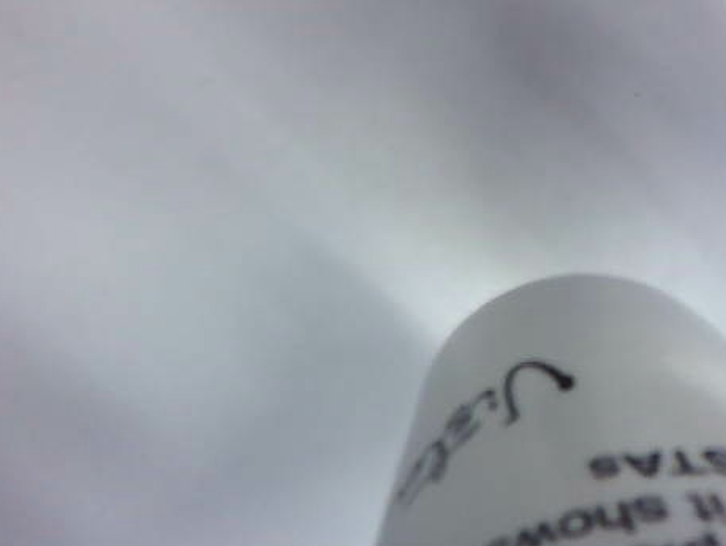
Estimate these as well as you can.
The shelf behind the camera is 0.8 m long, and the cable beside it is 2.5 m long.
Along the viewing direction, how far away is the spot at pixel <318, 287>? about 9.5 inches
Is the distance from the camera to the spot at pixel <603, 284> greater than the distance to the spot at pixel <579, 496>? yes
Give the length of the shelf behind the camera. 0.8 m
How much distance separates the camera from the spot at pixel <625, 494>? about 2.9 inches
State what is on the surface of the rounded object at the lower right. Dark printed lettering is on the surface of the rounded object.
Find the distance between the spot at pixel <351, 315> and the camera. about 9.5 inches
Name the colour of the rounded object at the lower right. The rounded object is white.
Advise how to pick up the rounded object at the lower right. Grip it gently around its curved sides, using light pressure in case it is thin or can roll.
